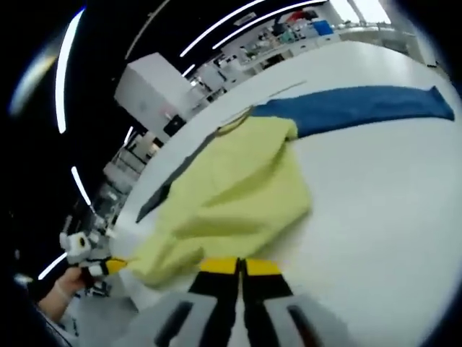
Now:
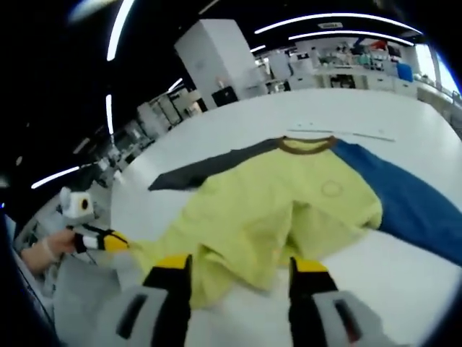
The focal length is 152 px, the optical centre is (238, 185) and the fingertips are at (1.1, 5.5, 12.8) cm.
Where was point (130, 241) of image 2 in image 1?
[127, 259]
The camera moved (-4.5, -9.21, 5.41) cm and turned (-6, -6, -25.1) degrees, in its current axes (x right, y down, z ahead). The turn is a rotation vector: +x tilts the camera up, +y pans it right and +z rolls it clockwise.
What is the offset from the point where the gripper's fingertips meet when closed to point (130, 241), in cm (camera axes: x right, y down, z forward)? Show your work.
Match in image 1: (127, 259)
Lens distortion: too large to triangulate
Estimated depth ~ 22.7 cm
Right of the camera ~ -21.2 cm
Down from the camera ~ 11.0 cm
From the fingertips = (right, down, depth) - fingertips = (-21.2, 11.0, 22.7) - (1.1, 5.5, 12.8) = (-22.3, 5.5, 9.9) cm
Would closing now pinch that exact spot? no
